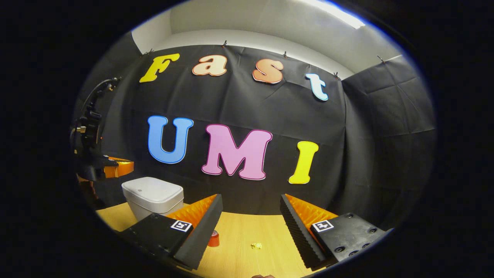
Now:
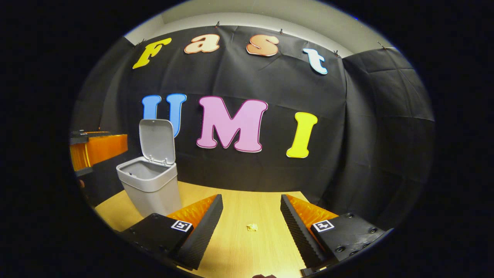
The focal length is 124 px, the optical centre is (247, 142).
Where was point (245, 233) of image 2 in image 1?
[249, 251]
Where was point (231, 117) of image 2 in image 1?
[237, 146]
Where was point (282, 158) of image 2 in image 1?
[285, 185]
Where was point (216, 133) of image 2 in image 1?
[221, 161]
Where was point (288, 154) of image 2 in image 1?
[290, 181]
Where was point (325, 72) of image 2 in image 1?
[326, 98]
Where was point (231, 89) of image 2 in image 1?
[237, 118]
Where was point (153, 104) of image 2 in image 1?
[159, 126]
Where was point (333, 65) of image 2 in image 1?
[333, 89]
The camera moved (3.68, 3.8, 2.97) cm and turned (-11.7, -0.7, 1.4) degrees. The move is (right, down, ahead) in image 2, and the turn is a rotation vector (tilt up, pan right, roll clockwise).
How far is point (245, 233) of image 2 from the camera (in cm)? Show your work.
In image 1: (249, 251)
Lens distortion: too large to triangulate
Depth by eye ~ 38.9 cm
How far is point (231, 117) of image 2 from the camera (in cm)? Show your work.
In image 1: (237, 146)
Lens distortion: small
Without the rotation = (237, 146) rotated by (11.7, 0.7, -1.4) degrees = (238, 121)
Parallax in x = 238 - 231 = 7 px, too small to triangulate
Depth by eye ~ 66.2 cm
